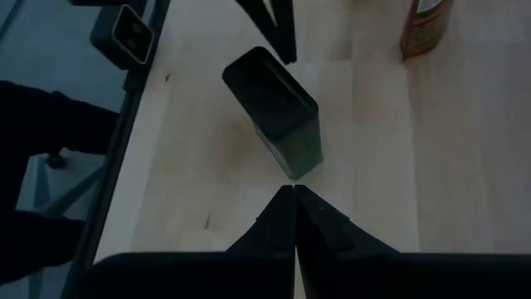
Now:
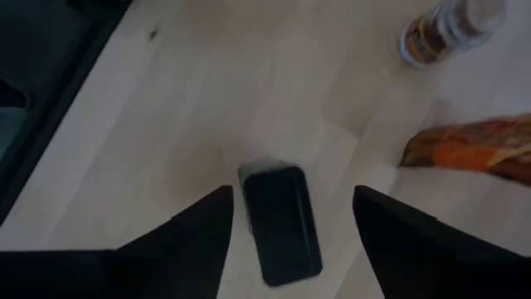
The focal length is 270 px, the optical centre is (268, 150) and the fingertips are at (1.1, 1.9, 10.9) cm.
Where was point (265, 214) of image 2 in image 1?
[247, 88]
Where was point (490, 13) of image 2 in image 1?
out of view
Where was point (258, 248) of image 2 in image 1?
[252, 115]
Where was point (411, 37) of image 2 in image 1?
out of view
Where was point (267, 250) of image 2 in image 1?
[259, 109]
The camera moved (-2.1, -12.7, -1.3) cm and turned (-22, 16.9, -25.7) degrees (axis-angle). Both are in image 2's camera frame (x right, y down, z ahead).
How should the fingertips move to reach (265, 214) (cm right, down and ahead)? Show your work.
Same point in image 1: (247, 88)
Lens distortion: small
Without the rotation = (247, 88) rotated by (22, -16.9, 25.7) degrees = (217, -68)
Disparity in y = -68 - 214 = -282 px
Pixels from centre = -68 - 150 = -218 px
Depth = (focal length × move down - pixels from centre × move ahead) / disparity = (270 × (-12.7) - (-218) × (-1.3)) / (-282) = (-3429 - 283.4) / (-282) = -3712.4 / (-282) = 13.2 cm
Right of the camera = (x - centre x) × depth / focal length = (265 - 268) × 13.2 / 270 = -0.1 cm
Down from the camera = (y - centre y) × depth / focal length = (214 - 150) × 13.2 / 270 = 3.1 cm
From the fingertips = (right, down, depth) - fingertips = (-0.1, 3.1, 13.2) - (1.1, 1.9, 10.9) = (-1.2, 1.2, 2.3) cm
Between the fingers? no
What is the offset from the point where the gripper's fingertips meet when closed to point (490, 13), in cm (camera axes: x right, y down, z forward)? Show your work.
Same point in image 1: out of view, so can't triangulate
Depth ≈ 17.0 cm
Right of the camera ≈ 14.2 cm
Down from the camera ≈ -8.7 cm
From the fingertips = (right, down, depth) - fingertips = (14.2, -8.7, 17.0) - (1.1, 1.9, 10.9) = (13.1, -10.6, 6.1) cm
Between the fingers? no
